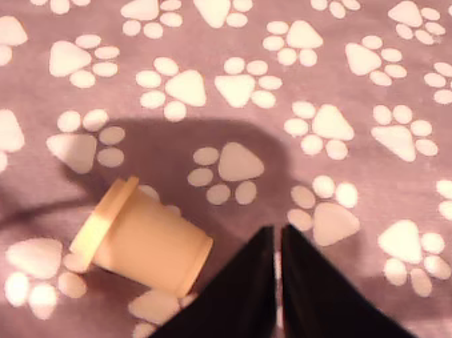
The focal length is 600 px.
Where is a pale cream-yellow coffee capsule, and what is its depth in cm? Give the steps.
Pixel: (134, 238)
Opposite edges: (95, 210), (194, 280)
Size in pixels = √((194 − 95)² + (280 − 210)²) = 121 px
True size ≈ 4.3 cm
Distance = focal length × true size / size in pixels = 600 × 4.3 / 121 = 21.3 cm
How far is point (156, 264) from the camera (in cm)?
21.1
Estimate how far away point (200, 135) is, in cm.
27.0
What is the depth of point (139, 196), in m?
0.219
